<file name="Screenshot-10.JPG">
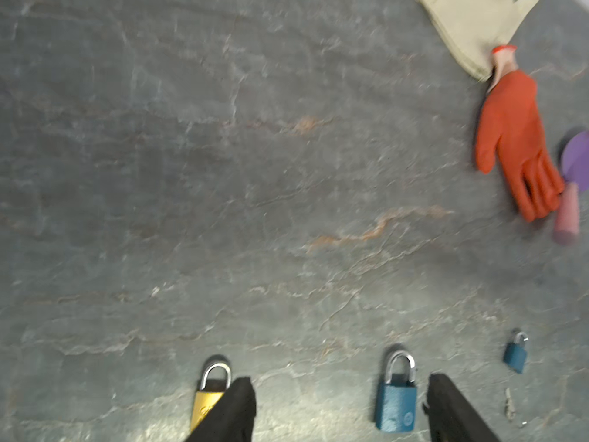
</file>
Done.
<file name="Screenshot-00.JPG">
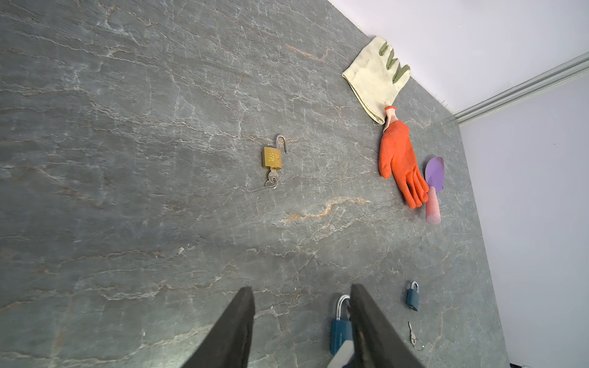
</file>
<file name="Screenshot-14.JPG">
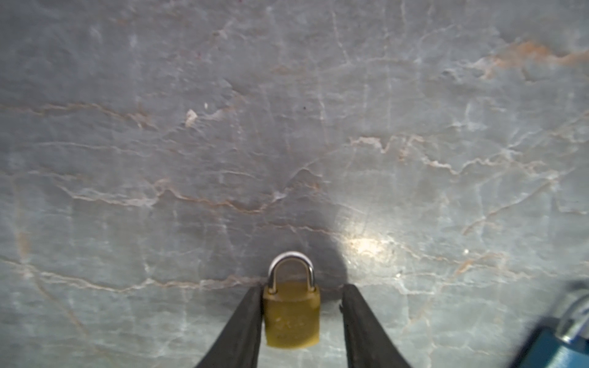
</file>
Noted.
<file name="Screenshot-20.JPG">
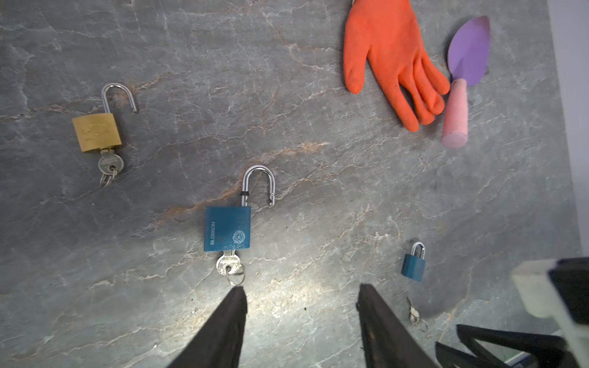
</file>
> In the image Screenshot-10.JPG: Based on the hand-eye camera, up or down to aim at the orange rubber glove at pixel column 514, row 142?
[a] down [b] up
b
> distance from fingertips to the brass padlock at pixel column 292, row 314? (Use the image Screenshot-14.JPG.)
0.7 cm.
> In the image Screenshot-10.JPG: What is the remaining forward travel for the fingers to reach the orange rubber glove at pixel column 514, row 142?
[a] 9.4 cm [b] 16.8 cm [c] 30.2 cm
c
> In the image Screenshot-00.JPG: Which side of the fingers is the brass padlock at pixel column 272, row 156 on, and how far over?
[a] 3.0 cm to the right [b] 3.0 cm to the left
b
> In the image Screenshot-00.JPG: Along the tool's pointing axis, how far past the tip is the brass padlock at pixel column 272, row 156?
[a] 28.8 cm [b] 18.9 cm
b
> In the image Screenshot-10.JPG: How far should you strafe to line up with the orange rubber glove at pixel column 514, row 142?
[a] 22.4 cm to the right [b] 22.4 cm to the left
a
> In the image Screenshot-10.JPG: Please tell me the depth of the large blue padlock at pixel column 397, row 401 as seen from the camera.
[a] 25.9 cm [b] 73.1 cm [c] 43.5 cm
a
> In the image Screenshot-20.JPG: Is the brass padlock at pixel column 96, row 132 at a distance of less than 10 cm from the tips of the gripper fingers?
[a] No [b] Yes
a
